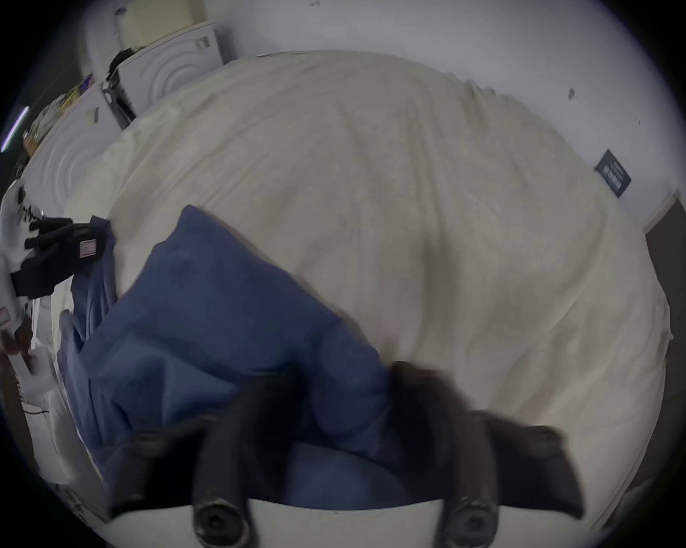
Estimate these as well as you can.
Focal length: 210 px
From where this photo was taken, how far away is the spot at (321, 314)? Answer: Looks like 109 mm.
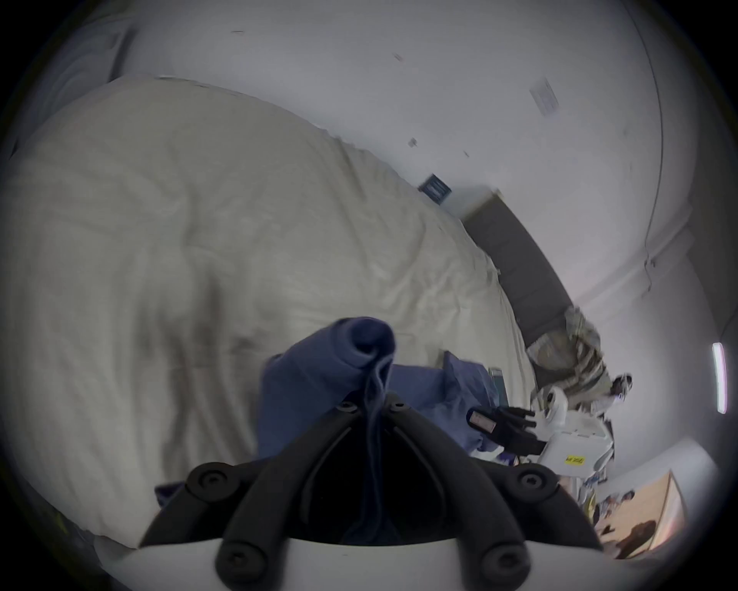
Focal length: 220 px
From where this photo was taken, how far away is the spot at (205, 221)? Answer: Looks like 233 mm.
